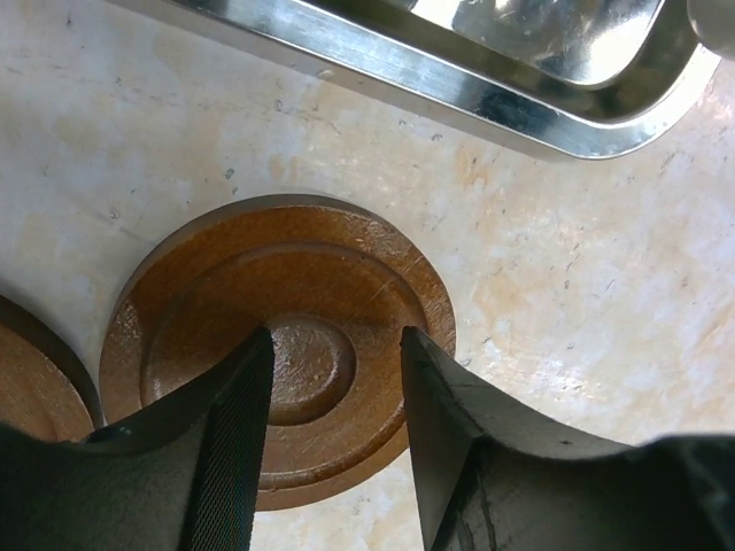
### Give a pixel on a rectangular steel tray, and its distance along the optical axis in mm.
[485, 105], 135 millimetres

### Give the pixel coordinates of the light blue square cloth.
Not in view

### Estimate the camera's range to point [509, 266]. (in mm) Just the number.
174

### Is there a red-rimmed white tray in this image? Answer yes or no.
No

### Locate a flat round reddish-brown wooden coaster and estimate the distance from the camera (mm).
[300, 258], 138 millimetres

### What's the spatial distance between the pale marbled worktop at pixel [14, 149] and point [420, 209] (mm)? Just the number.
110

